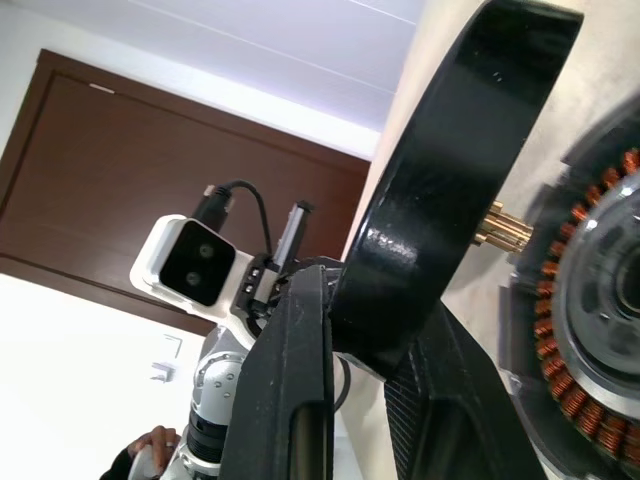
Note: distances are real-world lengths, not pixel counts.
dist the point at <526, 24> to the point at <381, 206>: 3.6 cm.
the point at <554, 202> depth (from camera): 15.4 cm.
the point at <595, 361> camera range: 11.0 cm.
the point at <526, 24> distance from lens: 6.0 cm.
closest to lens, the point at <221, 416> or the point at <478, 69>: The point at <478, 69>.
